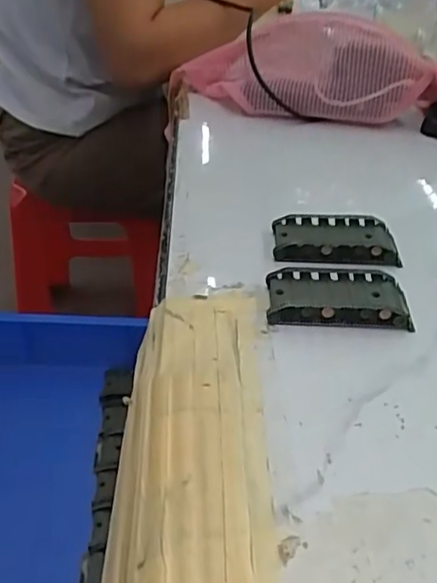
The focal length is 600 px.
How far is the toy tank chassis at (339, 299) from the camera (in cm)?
41.2
